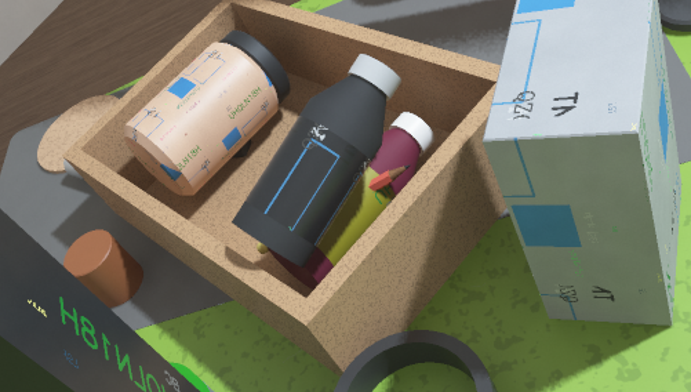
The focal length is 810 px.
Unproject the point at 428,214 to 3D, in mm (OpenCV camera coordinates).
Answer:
(48, 11, 469)

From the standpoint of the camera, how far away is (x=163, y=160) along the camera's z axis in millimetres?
582

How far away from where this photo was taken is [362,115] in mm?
464

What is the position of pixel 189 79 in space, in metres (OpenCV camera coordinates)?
(-0.117, -0.088, 0.603)

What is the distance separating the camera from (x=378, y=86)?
0.473 metres

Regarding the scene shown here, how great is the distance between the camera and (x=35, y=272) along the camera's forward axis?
26.2 cm

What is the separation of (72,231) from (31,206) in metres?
0.076

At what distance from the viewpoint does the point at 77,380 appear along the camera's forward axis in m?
0.249

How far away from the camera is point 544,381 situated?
441 millimetres

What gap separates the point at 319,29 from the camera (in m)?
0.600

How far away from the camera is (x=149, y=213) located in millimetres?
539
